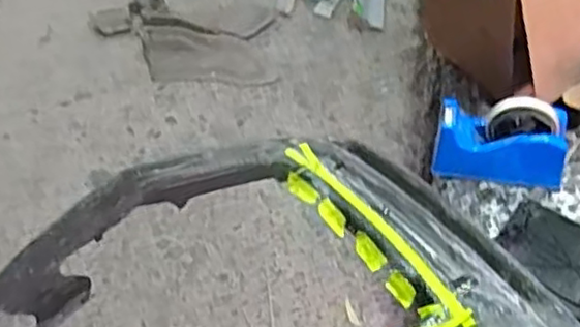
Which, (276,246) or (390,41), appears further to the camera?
(390,41)

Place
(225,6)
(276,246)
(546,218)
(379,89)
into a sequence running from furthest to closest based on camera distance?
(225,6), (379,89), (276,246), (546,218)

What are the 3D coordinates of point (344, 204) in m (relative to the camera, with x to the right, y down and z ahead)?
(0.057, 0.042, 0.706)

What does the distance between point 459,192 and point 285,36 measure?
1.437m

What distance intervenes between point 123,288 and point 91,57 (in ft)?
2.708

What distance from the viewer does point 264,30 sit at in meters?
2.203

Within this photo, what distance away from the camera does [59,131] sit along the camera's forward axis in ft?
6.748

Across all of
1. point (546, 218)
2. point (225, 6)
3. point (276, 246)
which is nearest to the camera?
point (546, 218)

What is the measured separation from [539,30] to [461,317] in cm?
39.8

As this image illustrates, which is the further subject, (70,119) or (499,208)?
(70,119)

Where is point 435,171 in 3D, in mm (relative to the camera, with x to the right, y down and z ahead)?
(182, 9, 844)

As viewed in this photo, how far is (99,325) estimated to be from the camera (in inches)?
64.41

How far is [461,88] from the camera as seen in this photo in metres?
0.968

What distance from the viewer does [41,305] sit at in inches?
37.74

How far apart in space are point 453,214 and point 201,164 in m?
0.285

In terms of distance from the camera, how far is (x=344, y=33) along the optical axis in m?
2.127

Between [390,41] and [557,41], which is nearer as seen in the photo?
[557,41]

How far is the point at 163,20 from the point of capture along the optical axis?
2.141m

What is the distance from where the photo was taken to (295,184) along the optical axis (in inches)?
29.52

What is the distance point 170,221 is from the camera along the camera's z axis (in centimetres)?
180.4

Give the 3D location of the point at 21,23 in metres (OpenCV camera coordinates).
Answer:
(-0.806, -0.421, 2.297)

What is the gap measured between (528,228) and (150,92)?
150.2cm

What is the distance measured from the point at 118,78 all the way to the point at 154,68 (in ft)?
0.365
